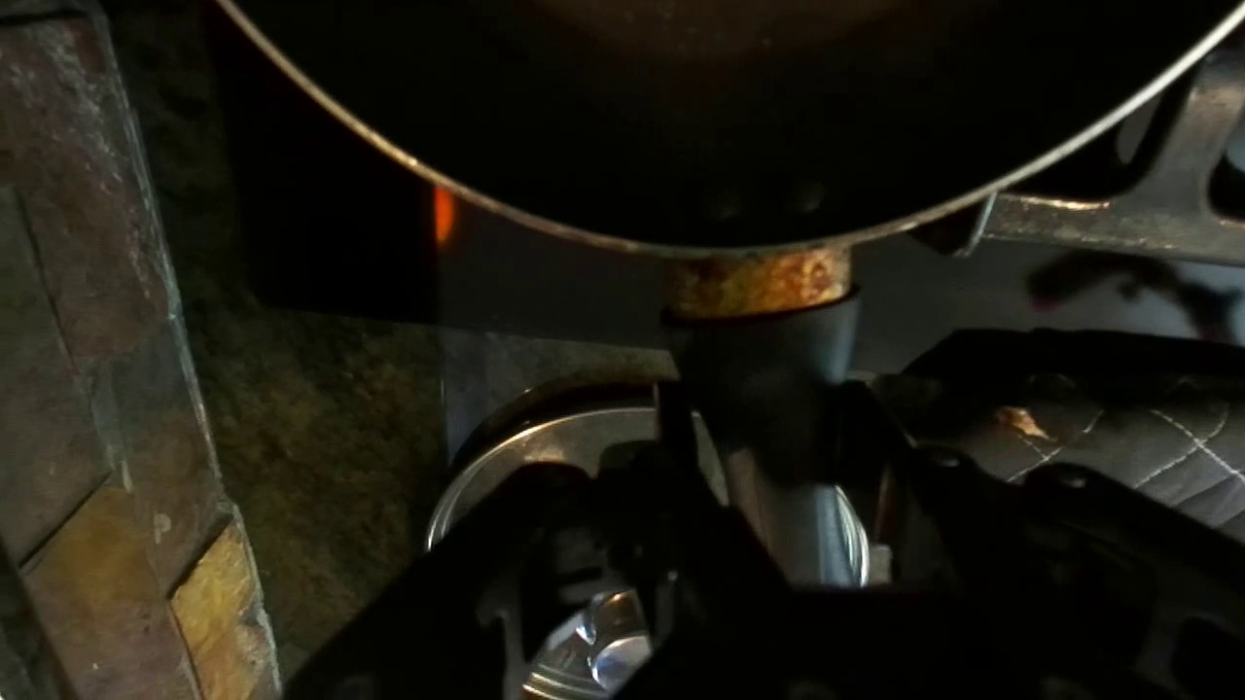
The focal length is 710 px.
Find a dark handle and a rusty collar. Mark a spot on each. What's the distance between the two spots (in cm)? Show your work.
Dark handle: pixel (776, 359), depth ≈ 14.4 cm
Rusty collar: pixel (767, 284), depth ≈ 13.8 cm
Gap across the image ≈ 1.5 cm
Depth gap = 14.4 − 13.8 = 0.6 cm
Total distance = √(gap across the image² + depth gap²) = √(1.5² + 0.6²) = 1.6 cm
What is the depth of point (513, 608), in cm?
9.9
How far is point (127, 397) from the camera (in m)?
0.240
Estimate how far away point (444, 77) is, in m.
0.145
